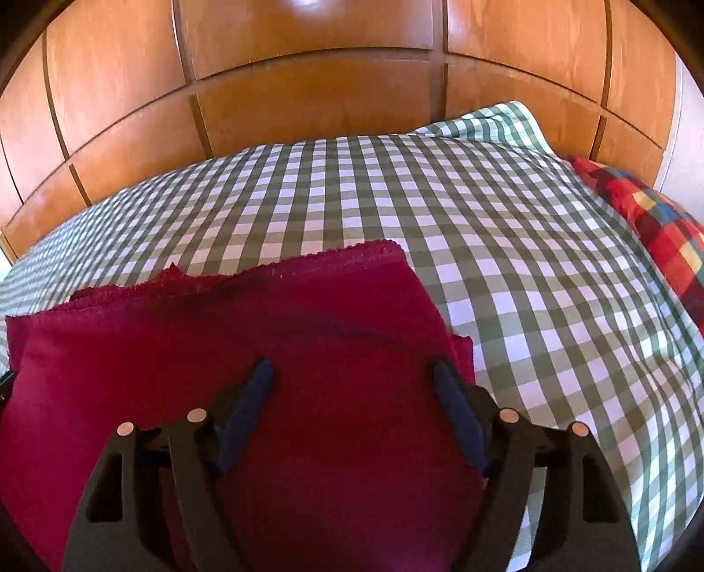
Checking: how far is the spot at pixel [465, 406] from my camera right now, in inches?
Close to 3.1 in.
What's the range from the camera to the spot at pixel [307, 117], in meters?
It's about 0.356 m away.
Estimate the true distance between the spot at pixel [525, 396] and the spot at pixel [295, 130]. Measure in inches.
Best guess: 17.5 in.
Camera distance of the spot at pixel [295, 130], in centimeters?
37.1 cm.
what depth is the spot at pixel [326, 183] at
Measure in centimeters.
It's about 25.0 cm away.
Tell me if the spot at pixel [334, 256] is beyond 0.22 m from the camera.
nope
